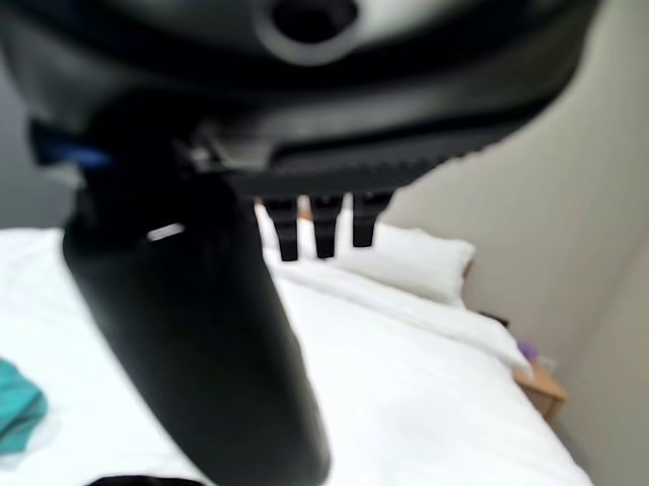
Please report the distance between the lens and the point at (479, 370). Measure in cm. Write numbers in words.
Seventy-three centimetres
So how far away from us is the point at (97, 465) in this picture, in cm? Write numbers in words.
Thirty-two centimetres
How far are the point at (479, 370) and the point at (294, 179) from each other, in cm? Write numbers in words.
Eighty-one centimetres
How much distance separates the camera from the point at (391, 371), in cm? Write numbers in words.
Sixty-three centimetres
